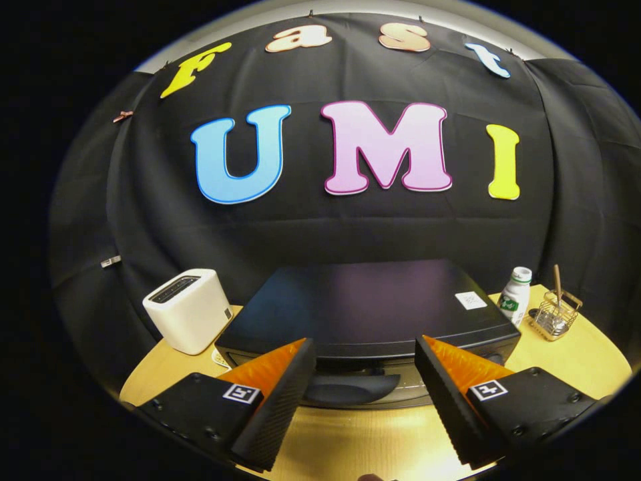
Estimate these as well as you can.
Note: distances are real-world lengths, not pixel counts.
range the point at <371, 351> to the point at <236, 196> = 56.1 cm
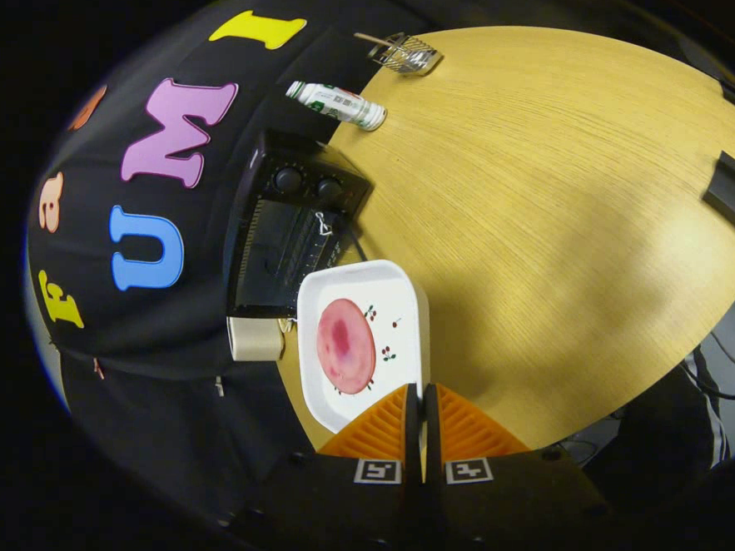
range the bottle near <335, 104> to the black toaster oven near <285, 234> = 26.3 cm
